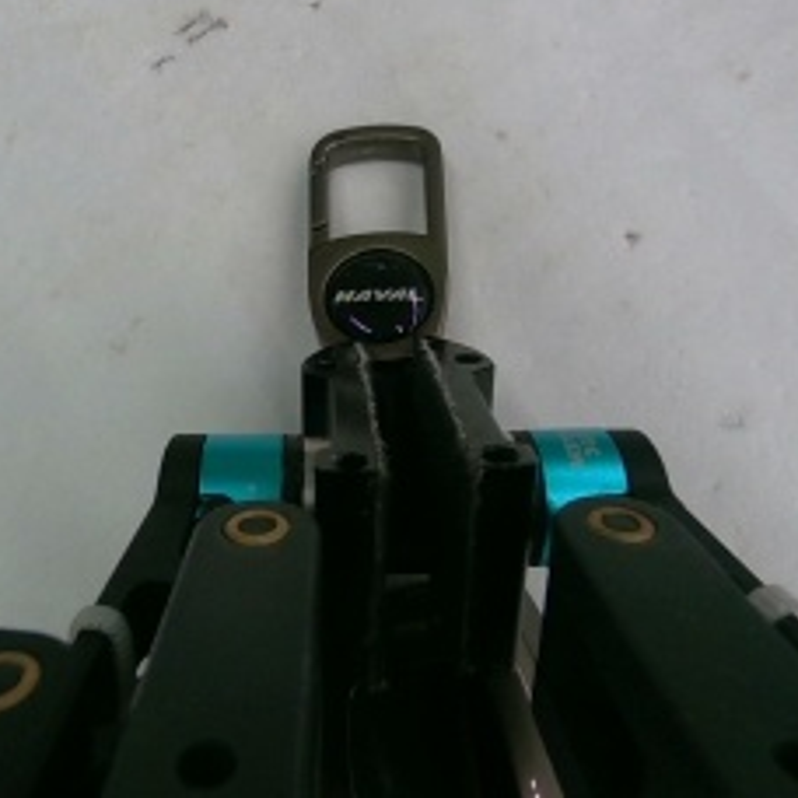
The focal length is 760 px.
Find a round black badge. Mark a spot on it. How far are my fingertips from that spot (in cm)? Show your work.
Where the fingertips would meet: pixel (370, 421), depth ≈ 11.2 cm
Round black badge: pixel (379, 292), depth ≈ 9.6 cm
Forward = object depth - fingertip depth = 9.6 - 11.2 = -1.6 cm
Right of the fingertips ≈ 0.0 cm
Down from the fingertips ≈ -1.7 cm
Distance = sqrt(forward^2 + right^2 + down^2) = sqrt((-1.6)^2 + 0.0^2 + (-1.7)^2) = 2.3 cm
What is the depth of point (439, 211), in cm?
11.8
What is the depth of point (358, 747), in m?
0.079
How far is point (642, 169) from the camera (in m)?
0.124
